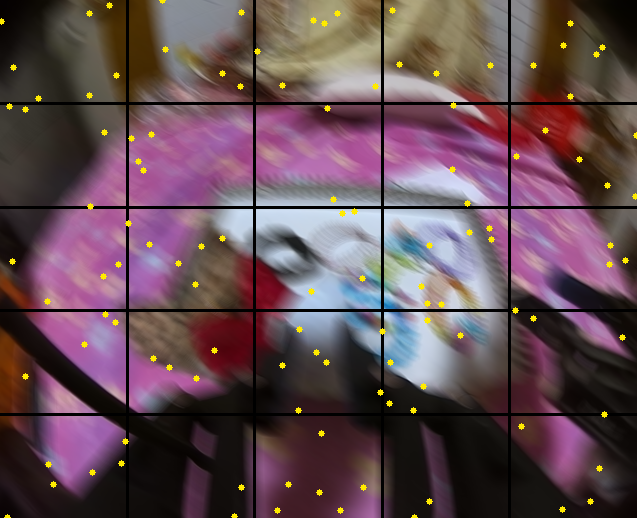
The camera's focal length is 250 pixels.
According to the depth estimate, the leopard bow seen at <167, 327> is 164 millimeters from the camera.
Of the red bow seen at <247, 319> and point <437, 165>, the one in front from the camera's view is the red bow seen at <247, 319>.
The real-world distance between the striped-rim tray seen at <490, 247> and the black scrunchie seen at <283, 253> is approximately 238 millimeters.
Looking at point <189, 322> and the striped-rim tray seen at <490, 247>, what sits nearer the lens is point <189, 322>.
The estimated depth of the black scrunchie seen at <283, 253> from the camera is 264 millimeters.
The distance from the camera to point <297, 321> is 169 millimeters.
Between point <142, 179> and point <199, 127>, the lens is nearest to point <142, 179>.
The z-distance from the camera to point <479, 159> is 414 millimeters.
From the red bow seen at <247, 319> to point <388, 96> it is 447 millimeters.
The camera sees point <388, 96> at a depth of 367 millimeters.
